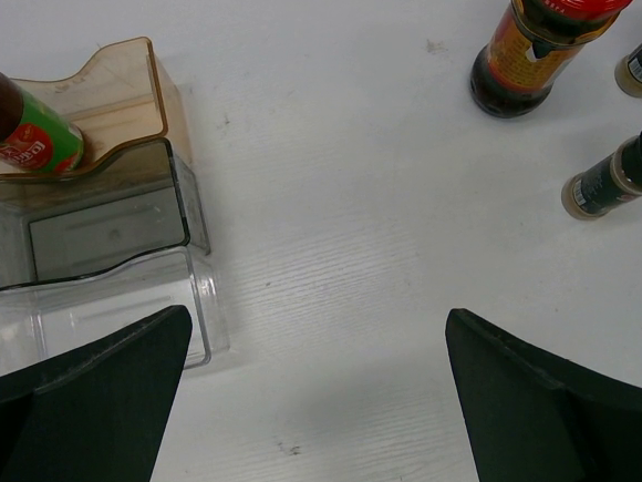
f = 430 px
Input: Let me know the depth of the red-and-green-labelled bottle @ (27,133). Round it.
Output: 29 centimeters.
Input: Is the squat red-lidded jar @ (535,54) right of the gripper or left of it?
Output: Right.
Input: Depth reading at the squat red-lidded jar @ (535,54)? Round it.
Output: 28 centimeters.
Input: What depth would a depth sensor at the camera report for the small black-capped spice jar @ (624,173)? Round it.
Output: 28 centimeters.
